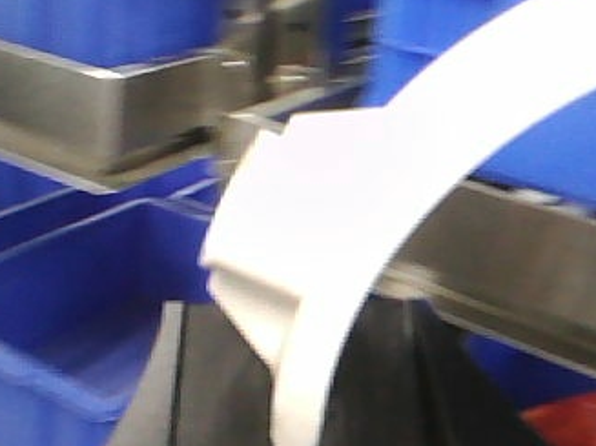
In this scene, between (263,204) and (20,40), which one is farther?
(20,40)

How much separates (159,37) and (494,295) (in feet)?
1.20

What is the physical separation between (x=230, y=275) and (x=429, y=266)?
56.2 cm

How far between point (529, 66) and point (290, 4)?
68.7cm

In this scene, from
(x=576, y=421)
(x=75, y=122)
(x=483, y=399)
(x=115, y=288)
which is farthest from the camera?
(x=115, y=288)

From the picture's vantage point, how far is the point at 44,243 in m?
1.31

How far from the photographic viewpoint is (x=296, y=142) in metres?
0.11

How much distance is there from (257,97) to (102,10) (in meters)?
0.15

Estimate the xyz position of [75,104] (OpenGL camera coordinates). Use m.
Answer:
(-0.186, 0.099, -0.752)

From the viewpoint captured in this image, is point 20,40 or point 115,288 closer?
point 20,40

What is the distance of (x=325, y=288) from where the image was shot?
9.5 centimetres

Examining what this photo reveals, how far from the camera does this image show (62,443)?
1031 mm

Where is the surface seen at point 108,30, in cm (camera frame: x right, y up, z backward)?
(-16.0, 16.2, -75.2)

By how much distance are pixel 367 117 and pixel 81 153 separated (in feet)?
2.27

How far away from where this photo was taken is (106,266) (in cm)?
142.5

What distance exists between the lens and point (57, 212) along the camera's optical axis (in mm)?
1472

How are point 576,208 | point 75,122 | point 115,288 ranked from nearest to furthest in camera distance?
point 576,208, point 75,122, point 115,288

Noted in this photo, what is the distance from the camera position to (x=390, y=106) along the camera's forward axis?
0.341 feet

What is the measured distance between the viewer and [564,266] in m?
0.60

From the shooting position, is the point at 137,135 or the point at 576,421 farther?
the point at 576,421

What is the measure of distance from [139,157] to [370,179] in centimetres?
70.5

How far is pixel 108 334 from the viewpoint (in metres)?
1.40

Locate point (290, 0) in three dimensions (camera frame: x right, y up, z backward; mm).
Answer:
(-6, 190, -760)
